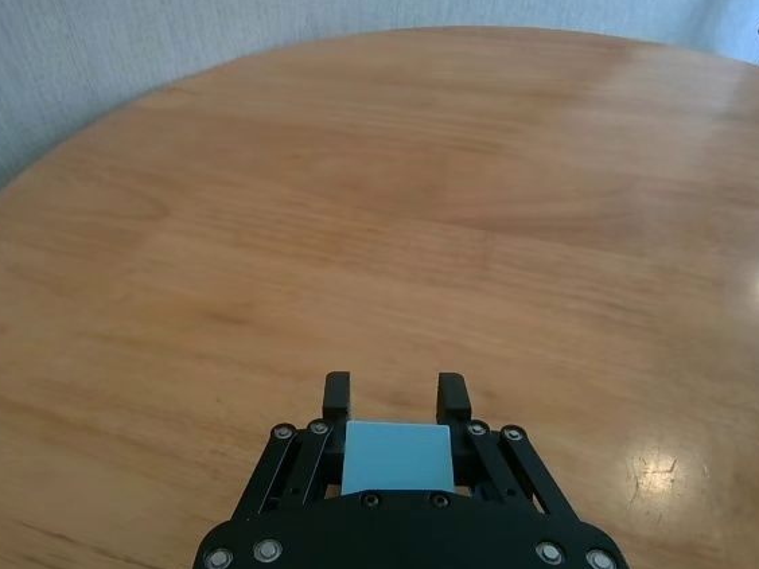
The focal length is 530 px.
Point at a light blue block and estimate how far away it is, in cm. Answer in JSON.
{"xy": [386, 456], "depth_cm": 13.1}
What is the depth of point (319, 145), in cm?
33.4
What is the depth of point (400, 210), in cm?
28.2
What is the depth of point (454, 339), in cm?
21.5
